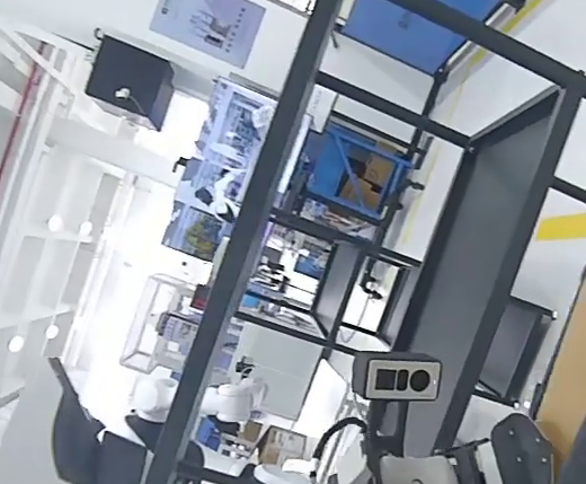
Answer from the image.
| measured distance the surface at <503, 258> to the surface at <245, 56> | 306.4 cm |
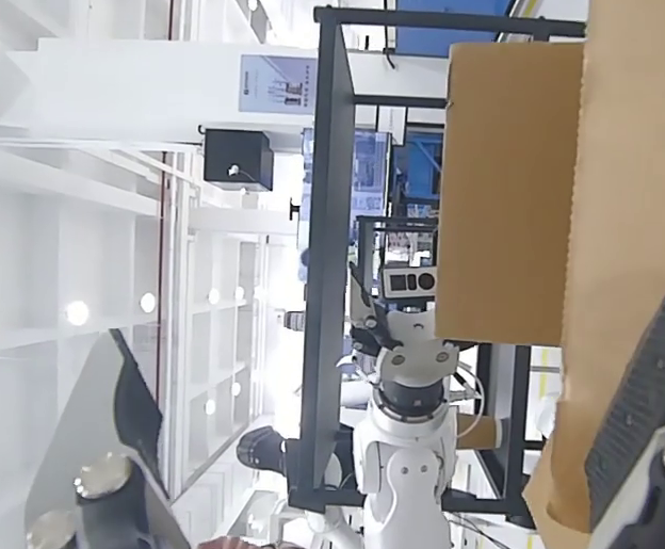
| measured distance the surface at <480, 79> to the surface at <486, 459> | 71.2 cm |
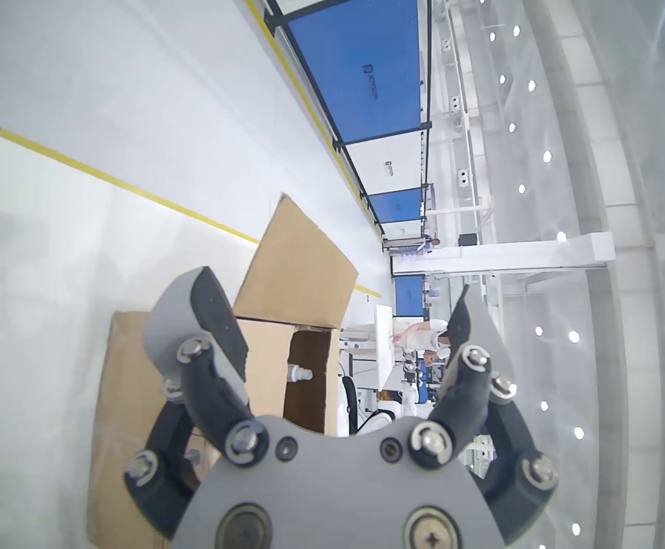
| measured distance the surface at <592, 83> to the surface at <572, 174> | 140.2 cm |
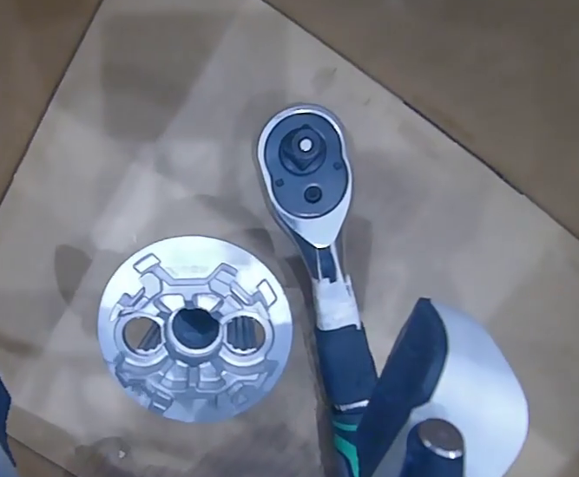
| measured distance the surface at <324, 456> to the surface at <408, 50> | 16.7 cm |
